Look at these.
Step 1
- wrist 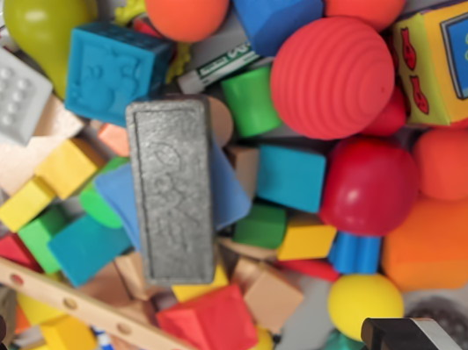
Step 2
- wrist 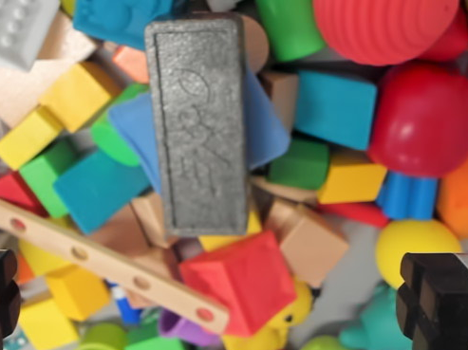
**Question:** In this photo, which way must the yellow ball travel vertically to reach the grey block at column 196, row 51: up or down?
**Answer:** up

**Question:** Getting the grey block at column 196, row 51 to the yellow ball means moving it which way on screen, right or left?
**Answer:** right

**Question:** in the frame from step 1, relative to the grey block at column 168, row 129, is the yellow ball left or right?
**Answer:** right

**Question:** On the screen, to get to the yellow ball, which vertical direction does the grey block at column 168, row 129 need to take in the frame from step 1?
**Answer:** down

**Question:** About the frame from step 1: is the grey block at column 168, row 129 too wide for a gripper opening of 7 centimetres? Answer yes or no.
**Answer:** No

